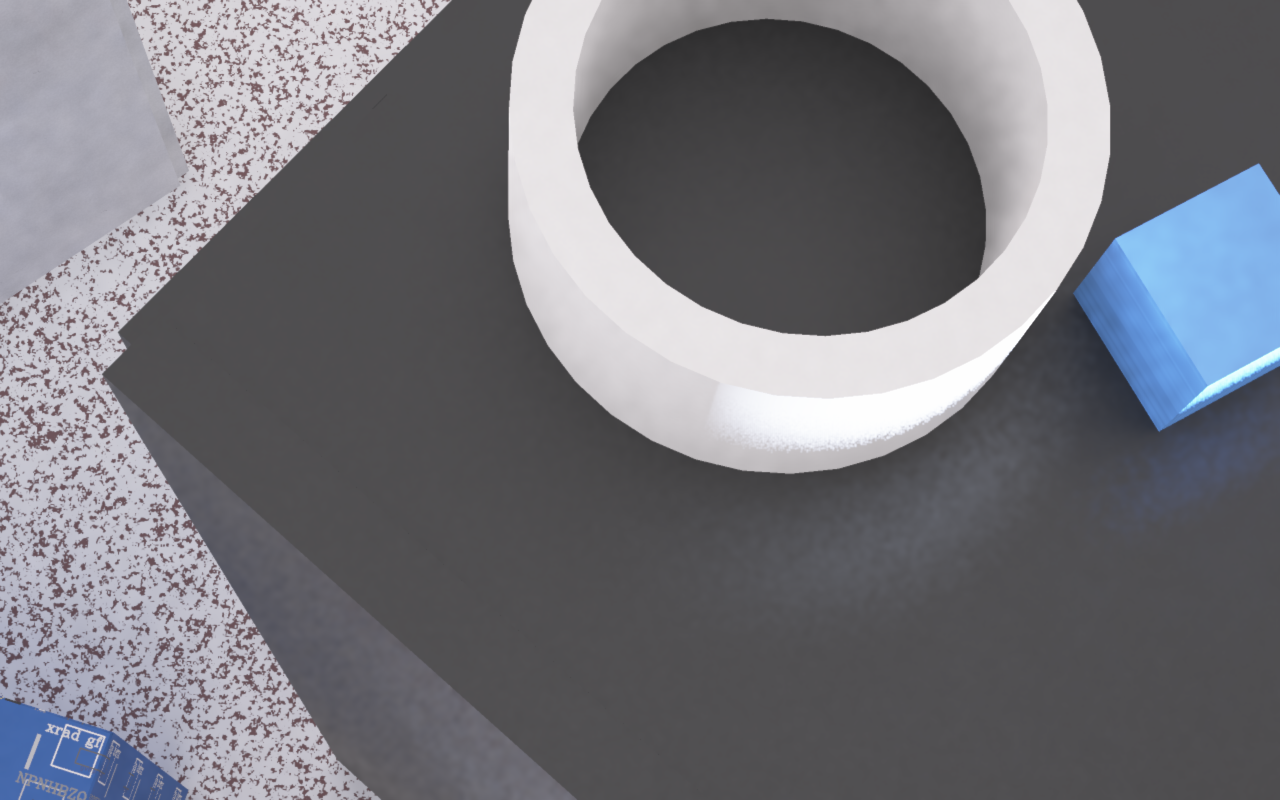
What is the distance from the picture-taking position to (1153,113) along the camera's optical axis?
415 mm

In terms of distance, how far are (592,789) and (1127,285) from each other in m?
0.123

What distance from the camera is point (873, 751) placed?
0.380 meters

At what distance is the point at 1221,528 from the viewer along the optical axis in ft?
1.294

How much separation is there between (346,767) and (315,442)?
1.869ft

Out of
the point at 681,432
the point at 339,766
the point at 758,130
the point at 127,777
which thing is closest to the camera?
the point at 681,432

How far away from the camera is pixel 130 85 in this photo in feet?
2.932

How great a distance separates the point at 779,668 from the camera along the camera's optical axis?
1.258 ft

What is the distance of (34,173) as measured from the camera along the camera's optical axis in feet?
2.964

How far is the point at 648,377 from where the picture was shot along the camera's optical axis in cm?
36.1

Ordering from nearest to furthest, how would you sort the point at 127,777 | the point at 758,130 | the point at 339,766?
the point at 758,130
the point at 127,777
the point at 339,766

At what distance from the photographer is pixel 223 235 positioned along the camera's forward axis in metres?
0.398

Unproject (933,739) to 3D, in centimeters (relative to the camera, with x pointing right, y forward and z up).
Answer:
(5.0, 38.2, -5.7)

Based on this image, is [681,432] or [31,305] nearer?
[681,432]

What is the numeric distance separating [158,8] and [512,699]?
0.717 meters

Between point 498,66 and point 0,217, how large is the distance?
0.558m

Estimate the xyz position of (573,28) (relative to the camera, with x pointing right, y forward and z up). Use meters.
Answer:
(-0.011, 0.361, 0.059)

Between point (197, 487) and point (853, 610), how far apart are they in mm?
128

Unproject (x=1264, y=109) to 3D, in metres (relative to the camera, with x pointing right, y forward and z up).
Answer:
(0.115, 0.417, 0.054)

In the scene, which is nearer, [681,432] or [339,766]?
[681,432]

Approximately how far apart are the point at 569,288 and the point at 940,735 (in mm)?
100

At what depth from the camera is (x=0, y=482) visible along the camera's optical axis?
966 mm
